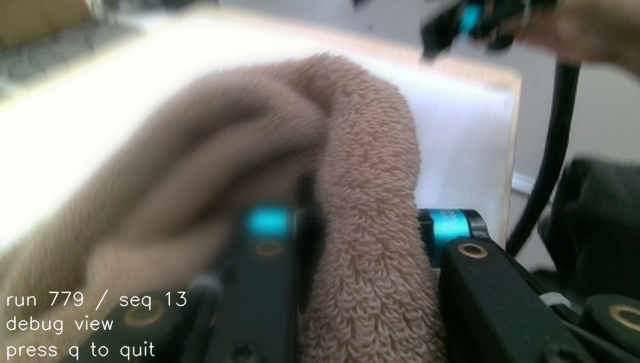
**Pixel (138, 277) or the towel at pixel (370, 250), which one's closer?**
Of pixel (138, 277) and the towel at pixel (370, 250), the one nearer the lens is the towel at pixel (370, 250).

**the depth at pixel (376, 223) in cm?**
Pixel (376, 223) lies at roughly 7.7 cm from the camera.

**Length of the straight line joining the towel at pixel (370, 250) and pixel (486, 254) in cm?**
The segment joining the towel at pixel (370, 250) and pixel (486, 254) has a length of 2.5 cm.

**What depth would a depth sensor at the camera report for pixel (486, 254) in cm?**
In camera coordinates, pixel (486, 254) has a depth of 7.1 cm.

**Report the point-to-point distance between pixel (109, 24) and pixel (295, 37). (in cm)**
In the real scene, pixel (109, 24) and pixel (295, 37) are separated by 213.6 cm, point to point.

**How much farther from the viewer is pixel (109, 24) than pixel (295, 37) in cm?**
Relative to pixel (295, 37), pixel (109, 24) is further back by 152.7 cm.

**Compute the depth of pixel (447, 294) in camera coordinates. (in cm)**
From the viewpoint of this photo, pixel (447, 294) is 7.4 cm away.

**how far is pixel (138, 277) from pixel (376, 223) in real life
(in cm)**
A straight line from pixel (376, 223) to pixel (138, 277) would be 7.9 cm long.

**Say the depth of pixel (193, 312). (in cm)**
Along the camera's viewing axis, pixel (193, 312) is 6.3 cm out.

